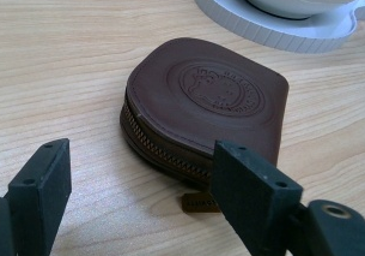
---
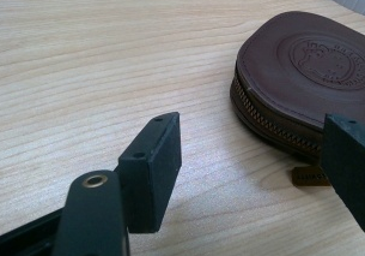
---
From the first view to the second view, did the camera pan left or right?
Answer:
left
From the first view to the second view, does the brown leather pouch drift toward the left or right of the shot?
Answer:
right
